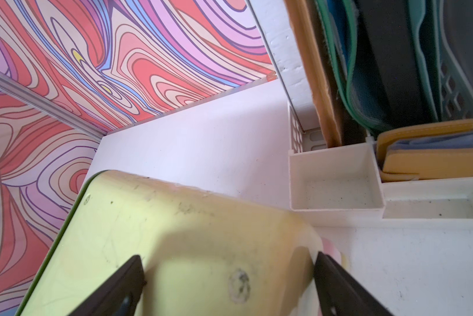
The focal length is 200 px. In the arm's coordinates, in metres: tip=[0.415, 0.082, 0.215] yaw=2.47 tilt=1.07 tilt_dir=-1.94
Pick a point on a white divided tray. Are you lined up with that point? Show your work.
White divided tray: at (439, 201)
Where the gripper would land if lowered vertically: (233, 267)
Offset right in the image ≈ 0.147 m
Offset up in the image ≈ 0.063 m
Image right, in the arm's axes = (cos(yaw), sin(yaw)) = (cos(2.47), sin(2.47)) = (-0.783, 0.622)
Image up, in the arm's axes = (-sin(yaw), cos(yaw)) = (-0.622, -0.783)
Move = offset right × image right + offset up × image up = 0.147 × (-0.783, 0.622) + 0.063 × (-0.622, -0.783) = (-0.154, 0.042) m
Target = tip + move = (0.415, 0.082) + (-0.154, 0.042) = (0.261, 0.124) m
Distance to move = √((-0.154)² + 0.042²) = 0.160 m
Lined up (within 0.02 m)? 0.160 ≥ 0.02, so no
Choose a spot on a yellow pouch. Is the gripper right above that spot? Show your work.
Yellow pouch: at (404, 165)
Where the gripper would land if lowered vertically: (233, 267)
Offset right in the image ≈ 0.111 m
Offset up in the image ≈ 0.078 m
Image right, in the arm's axes = (cos(yaw), sin(yaw)) = (cos(2.47), sin(2.47)) = (-0.783, 0.622)
Image up, in the arm's axes = (-sin(yaw), cos(yaw)) = (-0.622, -0.783)
Move = offset right × image right + offset up × image up = 0.111 × (-0.783, 0.622) + 0.078 × (-0.622, -0.783) = (-0.135, 0.008) m
Target = tip + move = (0.415, 0.082) + (-0.135, 0.008) = (0.280, 0.090) m
Distance to move = √((-0.135)² + 0.008²) = 0.135 m
Lined up (within 0.02 m)? 0.135 ≥ 0.02, so no
